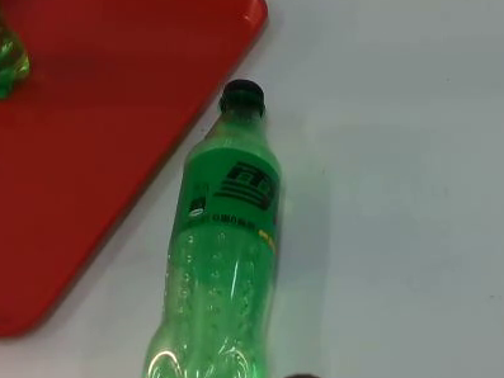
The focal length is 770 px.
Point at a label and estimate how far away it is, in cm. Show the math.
Pixel: (230, 188)
Endpoints: (182, 187), (277, 204)
Apparent size = sqrt((277 - 182)^2 + (204 - 187)^2) = 97 px
True size ≈ 5.7 cm
Distance from the camera = focal length * true size / apparent size = 770 * 5.7 / 97 = 45.2 cm
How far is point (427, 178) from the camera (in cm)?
52.6
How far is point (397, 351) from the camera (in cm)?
44.1
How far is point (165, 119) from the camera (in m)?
0.57
